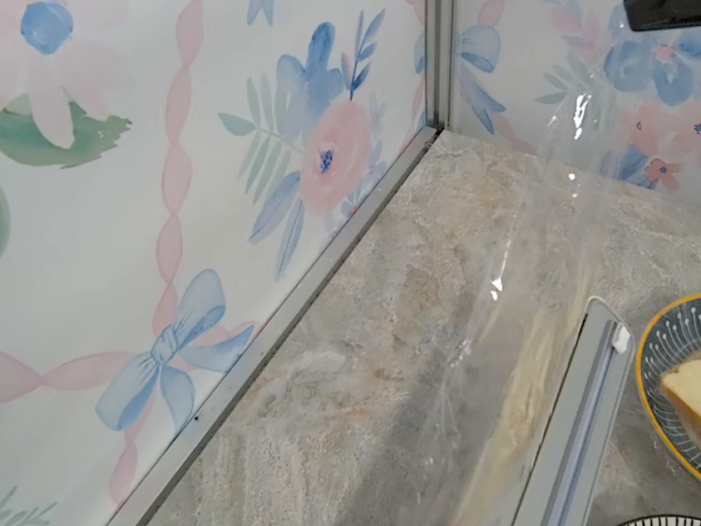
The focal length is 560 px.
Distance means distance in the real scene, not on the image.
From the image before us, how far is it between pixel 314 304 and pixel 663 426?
344mm

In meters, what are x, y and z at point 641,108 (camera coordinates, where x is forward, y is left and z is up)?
(0.669, -0.367, 0.182)

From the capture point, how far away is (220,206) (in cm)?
49.9

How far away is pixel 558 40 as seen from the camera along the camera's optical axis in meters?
0.68

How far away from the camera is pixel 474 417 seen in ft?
1.65

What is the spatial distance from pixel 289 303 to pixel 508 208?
28.3 cm

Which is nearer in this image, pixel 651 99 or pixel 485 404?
pixel 485 404

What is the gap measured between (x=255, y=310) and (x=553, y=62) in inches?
18.62

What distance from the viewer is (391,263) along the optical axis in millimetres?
629

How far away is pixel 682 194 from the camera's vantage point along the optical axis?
70.8cm

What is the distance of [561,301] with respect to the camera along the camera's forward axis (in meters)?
0.57

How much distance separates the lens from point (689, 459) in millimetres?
443

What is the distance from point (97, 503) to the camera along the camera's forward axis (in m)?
0.48

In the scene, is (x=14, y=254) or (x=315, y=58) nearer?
(x=14, y=254)

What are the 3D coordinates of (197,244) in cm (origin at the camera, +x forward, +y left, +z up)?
(48.7, 12.8, 1.6)

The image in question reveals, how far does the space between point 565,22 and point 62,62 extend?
562mm

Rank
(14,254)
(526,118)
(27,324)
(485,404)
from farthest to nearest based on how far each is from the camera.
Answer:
1. (526,118)
2. (485,404)
3. (27,324)
4. (14,254)

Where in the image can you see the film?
(515, 335)
